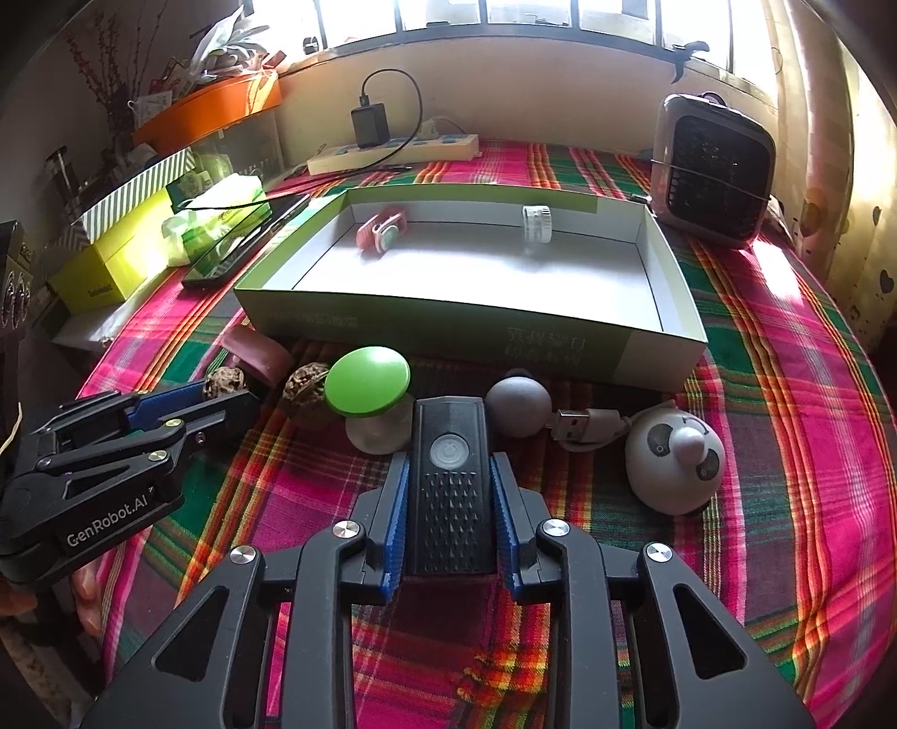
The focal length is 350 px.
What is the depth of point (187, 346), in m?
0.200
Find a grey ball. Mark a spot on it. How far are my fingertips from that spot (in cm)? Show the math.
Where the fingertips would meet: pixel (448, 471), depth ≈ 12.9 cm
Grey ball: pixel (517, 408), depth ≈ 12.3 cm
Ahead = object depth - fingertip depth = 12.3 - 12.9 = -0.6 cm
Right of the fingertips ≈ 2.5 cm
Down from the fingertips ≈ -2.5 cm
Total distance = √(ahead² + right² + down²) = √((-0.6)² + 2.5² + (-2.5)²) = 3.6 cm
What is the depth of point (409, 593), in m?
0.100
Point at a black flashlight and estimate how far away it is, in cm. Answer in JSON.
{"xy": [449, 483], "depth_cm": 10.6}
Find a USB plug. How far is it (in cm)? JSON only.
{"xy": [577, 427], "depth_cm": 12.1}
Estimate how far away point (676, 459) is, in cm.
10.2
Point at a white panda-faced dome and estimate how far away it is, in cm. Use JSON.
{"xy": [673, 462], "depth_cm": 10.2}
